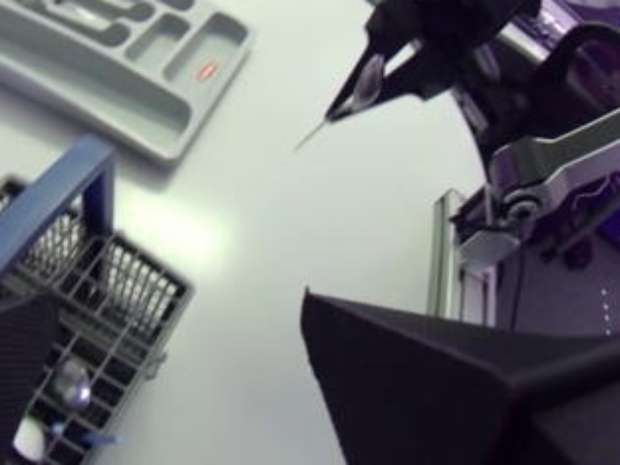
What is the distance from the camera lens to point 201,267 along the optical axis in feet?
1.35

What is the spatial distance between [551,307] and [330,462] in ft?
5.88

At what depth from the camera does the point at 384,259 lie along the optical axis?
0.52 m

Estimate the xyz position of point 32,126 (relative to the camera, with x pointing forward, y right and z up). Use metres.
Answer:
(0.396, -0.286, 0.110)

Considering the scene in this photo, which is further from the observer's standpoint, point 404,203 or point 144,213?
point 404,203

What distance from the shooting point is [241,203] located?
466 mm

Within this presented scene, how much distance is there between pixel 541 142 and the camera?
440 millimetres

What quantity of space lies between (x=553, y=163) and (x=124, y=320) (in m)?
0.43

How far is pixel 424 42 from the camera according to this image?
0.27 metres

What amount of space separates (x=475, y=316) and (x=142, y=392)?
14.04 inches

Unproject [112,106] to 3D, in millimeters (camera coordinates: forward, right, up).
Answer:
(450, -216, 140)

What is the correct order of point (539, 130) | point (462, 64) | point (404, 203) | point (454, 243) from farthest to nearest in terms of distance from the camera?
point (539, 130)
point (404, 203)
point (454, 243)
point (462, 64)

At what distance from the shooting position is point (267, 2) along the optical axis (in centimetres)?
69.8

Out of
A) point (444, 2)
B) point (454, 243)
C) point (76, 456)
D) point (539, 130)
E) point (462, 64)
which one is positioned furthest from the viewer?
point (539, 130)

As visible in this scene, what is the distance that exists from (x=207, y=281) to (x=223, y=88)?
0.758 feet

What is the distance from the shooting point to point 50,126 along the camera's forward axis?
0.41m

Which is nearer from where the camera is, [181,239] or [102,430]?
[102,430]

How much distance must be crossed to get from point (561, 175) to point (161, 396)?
440mm

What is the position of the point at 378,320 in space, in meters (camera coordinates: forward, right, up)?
(0.080, 0.013, -0.016)

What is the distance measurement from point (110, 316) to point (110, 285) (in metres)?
0.02

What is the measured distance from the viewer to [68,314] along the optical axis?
0.23 m

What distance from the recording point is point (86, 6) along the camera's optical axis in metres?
0.51

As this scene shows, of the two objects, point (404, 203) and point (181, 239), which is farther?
point (404, 203)
